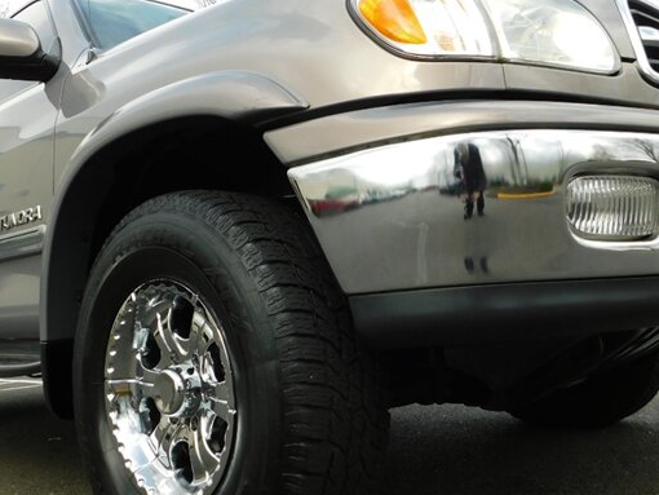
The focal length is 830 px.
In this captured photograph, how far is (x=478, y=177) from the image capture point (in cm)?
142

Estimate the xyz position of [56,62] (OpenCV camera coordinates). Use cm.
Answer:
(-83, -56, 248)

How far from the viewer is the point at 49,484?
274 centimetres

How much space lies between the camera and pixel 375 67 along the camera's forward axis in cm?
156

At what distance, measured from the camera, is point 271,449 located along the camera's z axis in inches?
58.9

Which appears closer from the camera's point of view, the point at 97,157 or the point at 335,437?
the point at 335,437

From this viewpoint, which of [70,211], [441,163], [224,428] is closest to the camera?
[441,163]

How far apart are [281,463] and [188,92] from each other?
80cm

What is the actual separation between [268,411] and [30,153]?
1.37 m

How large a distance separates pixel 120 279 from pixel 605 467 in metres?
1.57

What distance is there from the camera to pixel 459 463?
2692mm

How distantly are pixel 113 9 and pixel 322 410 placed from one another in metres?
1.93

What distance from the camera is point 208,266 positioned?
5.39 feet

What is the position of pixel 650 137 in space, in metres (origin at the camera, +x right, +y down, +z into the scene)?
(0.61, -0.21, 1.58)

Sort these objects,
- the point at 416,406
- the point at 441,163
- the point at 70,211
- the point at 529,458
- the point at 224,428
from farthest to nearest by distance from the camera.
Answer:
the point at 416,406 → the point at 529,458 → the point at 70,211 → the point at 224,428 → the point at 441,163

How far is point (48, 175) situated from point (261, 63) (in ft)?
3.16

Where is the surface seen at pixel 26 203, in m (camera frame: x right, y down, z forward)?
(-0.91, -0.13, 2.45)

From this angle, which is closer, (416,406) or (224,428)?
(224,428)

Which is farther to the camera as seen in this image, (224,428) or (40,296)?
(40,296)

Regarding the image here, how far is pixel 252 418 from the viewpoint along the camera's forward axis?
153 cm

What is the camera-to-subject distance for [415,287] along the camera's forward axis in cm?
146

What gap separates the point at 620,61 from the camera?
176 cm

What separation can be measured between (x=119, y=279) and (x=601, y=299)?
1.03 m
